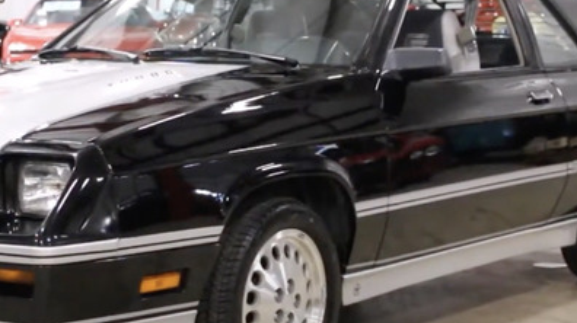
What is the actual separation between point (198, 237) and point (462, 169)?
1.27 meters

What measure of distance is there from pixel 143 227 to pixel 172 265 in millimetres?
149

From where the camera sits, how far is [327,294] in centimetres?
391

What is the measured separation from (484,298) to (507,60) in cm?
100

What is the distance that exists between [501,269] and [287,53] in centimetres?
205

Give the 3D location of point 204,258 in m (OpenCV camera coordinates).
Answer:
(-0.22, 0.25, 3.44)

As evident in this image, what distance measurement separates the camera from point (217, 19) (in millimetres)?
4447

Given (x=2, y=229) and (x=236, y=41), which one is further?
(x=236, y=41)

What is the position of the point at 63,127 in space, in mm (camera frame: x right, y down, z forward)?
(-578, -88, 3376)

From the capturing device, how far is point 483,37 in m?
4.89

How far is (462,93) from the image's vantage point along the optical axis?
175 inches

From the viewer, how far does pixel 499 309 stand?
5.12 meters

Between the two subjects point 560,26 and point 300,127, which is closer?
point 300,127

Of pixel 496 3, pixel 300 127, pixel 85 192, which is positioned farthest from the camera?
pixel 496 3

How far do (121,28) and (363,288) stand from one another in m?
1.37

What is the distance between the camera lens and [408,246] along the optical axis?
4.26 meters

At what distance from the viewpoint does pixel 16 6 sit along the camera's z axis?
22145 millimetres

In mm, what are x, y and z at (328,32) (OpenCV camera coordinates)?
(129, -416, 4288)

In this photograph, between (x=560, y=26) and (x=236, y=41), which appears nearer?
(x=236, y=41)

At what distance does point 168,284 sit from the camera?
3.37 m

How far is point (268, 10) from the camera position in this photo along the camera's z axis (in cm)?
440

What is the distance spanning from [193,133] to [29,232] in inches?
21.4

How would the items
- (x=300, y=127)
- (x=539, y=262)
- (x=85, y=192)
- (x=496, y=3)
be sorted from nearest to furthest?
(x=85, y=192), (x=300, y=127), (x=496, y=3), (x=539, y=262)
